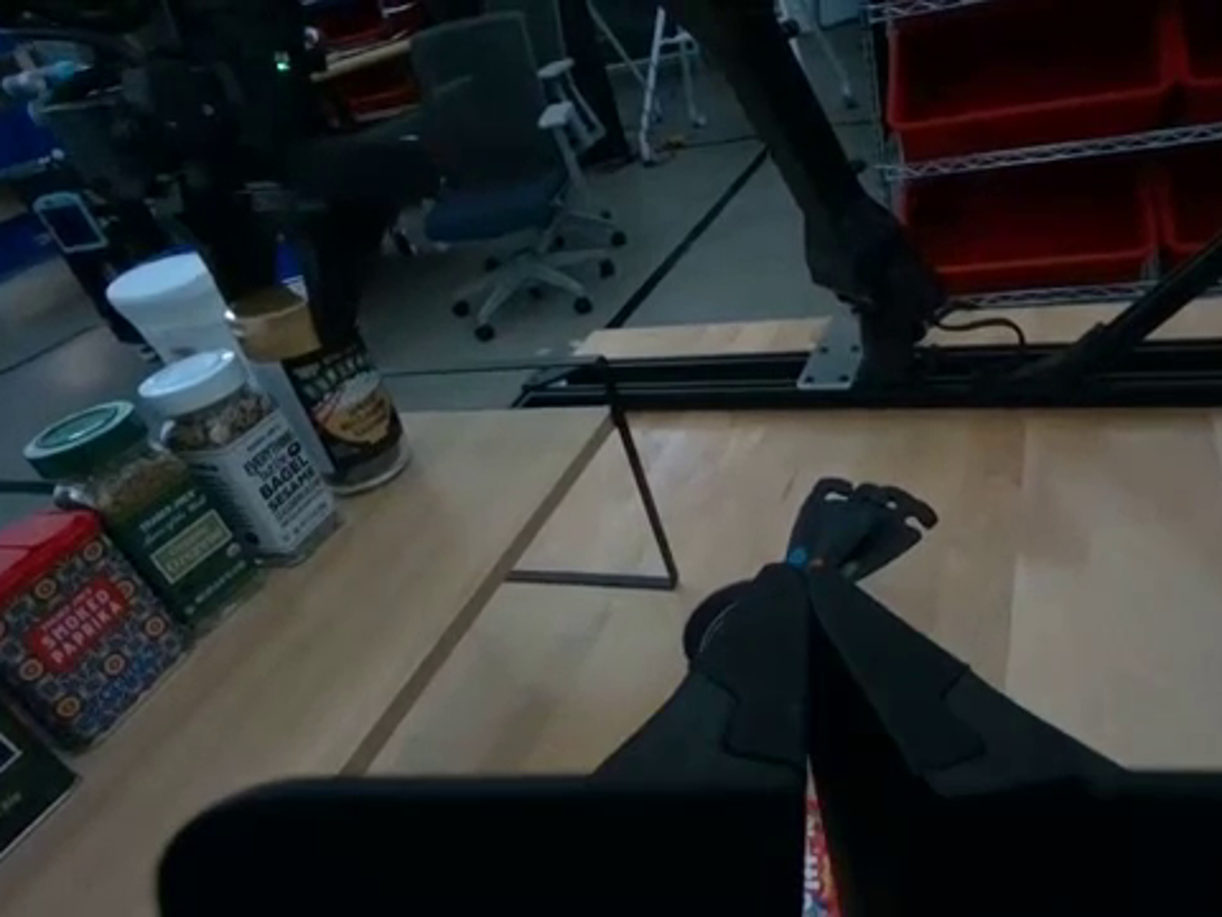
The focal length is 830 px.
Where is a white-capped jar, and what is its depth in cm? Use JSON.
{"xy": [225, 431], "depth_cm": 39.0}
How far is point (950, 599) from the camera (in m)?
0.519
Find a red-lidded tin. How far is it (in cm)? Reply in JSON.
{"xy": [44, 607], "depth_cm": 32.7}
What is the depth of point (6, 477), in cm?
305.4
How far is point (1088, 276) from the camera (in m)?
1.875
